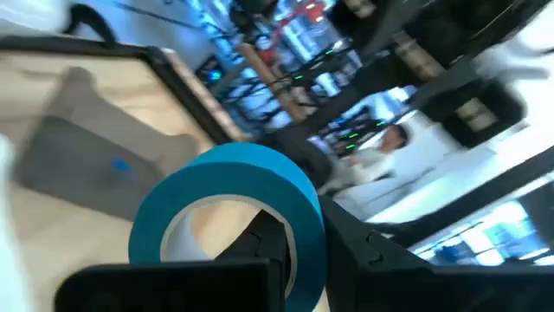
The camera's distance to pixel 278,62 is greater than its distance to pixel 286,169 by 208.4 centimetres.
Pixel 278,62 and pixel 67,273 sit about 209.2 centimetres from each other.
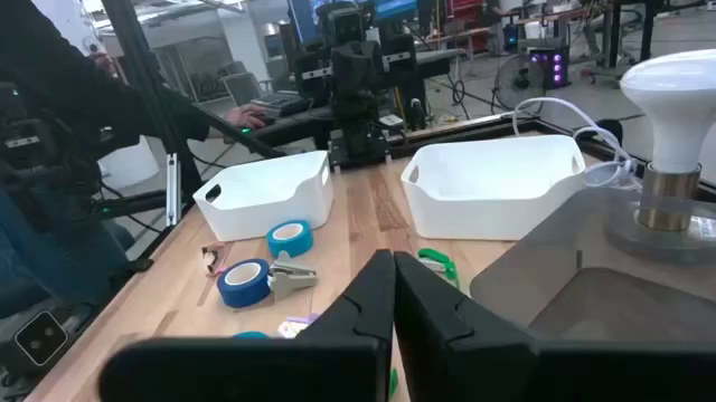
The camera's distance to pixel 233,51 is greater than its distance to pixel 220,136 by 308.5 centimetres.
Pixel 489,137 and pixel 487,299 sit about 58.0 centimetres from each other.
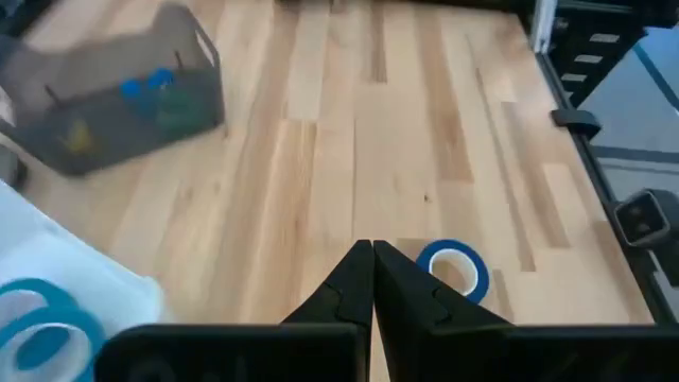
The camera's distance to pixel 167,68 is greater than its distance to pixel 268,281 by 12.6 centimetres.
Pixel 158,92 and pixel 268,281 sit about 20.2 centimetres from each other.
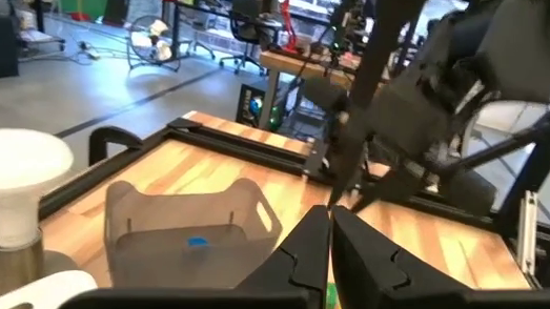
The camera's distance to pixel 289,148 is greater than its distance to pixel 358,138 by 51.8 centimetres.
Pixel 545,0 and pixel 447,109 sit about 9.1 centimetres from each other.
